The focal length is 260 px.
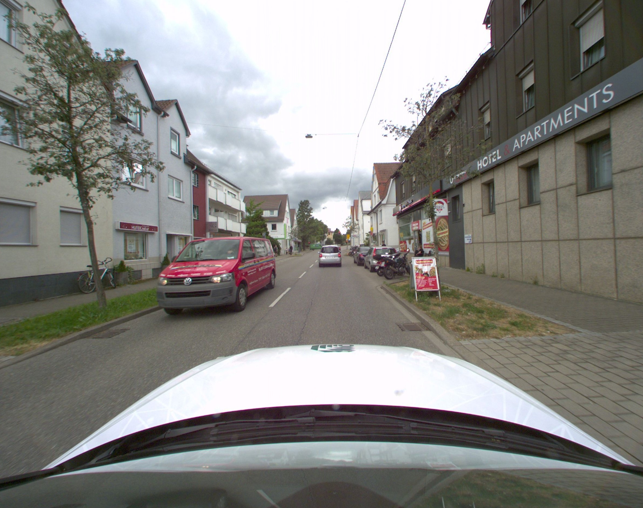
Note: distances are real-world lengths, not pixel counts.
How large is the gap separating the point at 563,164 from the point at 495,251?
3880mm

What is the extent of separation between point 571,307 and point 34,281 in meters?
14.4

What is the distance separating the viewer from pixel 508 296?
6566mm

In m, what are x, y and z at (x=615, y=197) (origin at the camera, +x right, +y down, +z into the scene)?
(6.52, -1.24, 5.59)

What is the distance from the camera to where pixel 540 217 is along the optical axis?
771 centimetres

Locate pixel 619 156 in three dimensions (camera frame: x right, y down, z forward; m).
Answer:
(6.47, -2.09, 5.44)

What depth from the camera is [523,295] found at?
6593mm

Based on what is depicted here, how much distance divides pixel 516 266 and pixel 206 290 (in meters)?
9.74

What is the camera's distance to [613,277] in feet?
18.9

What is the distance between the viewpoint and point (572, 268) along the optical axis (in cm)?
671

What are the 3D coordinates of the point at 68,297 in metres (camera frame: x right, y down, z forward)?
(-8.50, 1.43, 9.18)

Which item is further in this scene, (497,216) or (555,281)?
(497,216)

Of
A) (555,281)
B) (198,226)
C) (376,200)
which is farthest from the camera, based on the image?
(376,200)

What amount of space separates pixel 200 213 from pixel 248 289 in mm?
14971

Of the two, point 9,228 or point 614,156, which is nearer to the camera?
point 614,156

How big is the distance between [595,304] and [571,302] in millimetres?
371

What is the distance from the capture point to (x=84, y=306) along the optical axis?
740 cm

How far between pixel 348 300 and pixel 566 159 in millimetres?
6927

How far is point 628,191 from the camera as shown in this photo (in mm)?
5322

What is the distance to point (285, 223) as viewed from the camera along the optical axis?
5288 cm

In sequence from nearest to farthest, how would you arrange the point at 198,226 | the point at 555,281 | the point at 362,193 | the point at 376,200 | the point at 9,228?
1. the point at 555,281
2. the point at 9,228
3. the point at 198,226
4. the point at 376,200
5. the point at 362,193

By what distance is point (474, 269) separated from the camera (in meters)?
11.6

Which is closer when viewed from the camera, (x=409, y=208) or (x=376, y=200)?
(x=409, y=208)
